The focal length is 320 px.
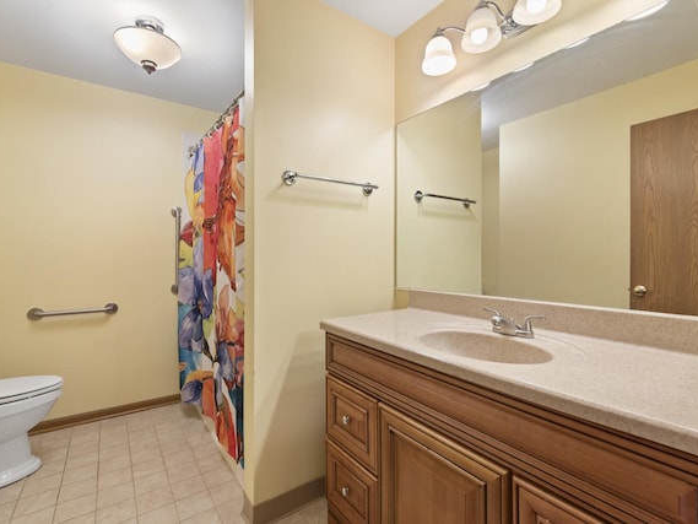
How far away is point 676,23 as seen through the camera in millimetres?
928

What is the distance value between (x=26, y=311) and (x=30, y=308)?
0.02 metres

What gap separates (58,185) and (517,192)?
9.01 ft

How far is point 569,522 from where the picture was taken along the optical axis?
22.8 inches

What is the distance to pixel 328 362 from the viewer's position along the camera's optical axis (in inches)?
49.5

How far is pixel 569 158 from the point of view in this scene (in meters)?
1.14

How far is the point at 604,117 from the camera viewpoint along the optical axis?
3.49ft

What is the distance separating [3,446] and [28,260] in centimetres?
107

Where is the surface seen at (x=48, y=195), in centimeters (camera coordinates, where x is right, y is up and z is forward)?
(-197, 43, 207)

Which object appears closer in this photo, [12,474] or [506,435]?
[506,435]

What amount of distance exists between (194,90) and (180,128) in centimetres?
36

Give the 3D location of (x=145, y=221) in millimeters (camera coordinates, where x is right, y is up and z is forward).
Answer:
(-1527, 304, 2374)

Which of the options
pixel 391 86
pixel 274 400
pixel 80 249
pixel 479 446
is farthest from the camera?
pixel 80 249

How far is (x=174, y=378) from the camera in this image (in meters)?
2.50

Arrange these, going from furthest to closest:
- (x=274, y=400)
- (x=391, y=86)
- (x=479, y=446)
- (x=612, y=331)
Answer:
(x=391, y=86)
(x=274, y=400)
(x=612, y=331)
(x=479, y=446)

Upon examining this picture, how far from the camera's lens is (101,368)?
2233mm

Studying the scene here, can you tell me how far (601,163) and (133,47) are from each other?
2.16 meters

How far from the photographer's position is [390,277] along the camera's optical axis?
1.75 m

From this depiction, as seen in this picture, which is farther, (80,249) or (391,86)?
(80,249)

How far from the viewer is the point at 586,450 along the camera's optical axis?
57 cm

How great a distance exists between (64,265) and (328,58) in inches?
84.8

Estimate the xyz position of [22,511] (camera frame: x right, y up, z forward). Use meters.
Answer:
(-1.45, -1.11, 1.41)

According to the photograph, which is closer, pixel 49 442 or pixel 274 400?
pixel 274 400
